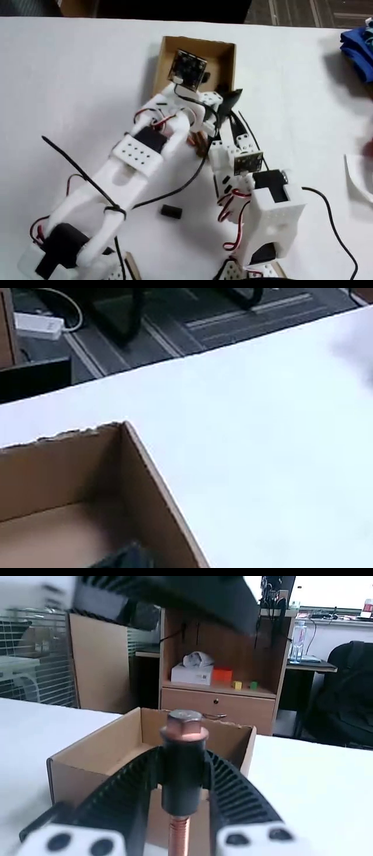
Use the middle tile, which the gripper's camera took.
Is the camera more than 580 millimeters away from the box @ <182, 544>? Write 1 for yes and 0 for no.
0

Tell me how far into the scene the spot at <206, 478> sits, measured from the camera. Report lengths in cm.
Estimated at 34.2 centimeters.

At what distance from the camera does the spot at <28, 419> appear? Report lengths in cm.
The camera is 35.9 centimeters from the spot at <28, 419>.

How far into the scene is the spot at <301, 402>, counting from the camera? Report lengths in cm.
Maybe 39.6 centimeters.

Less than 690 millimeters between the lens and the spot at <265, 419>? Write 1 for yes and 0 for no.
1

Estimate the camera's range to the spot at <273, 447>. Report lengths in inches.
About 14.3 inches.

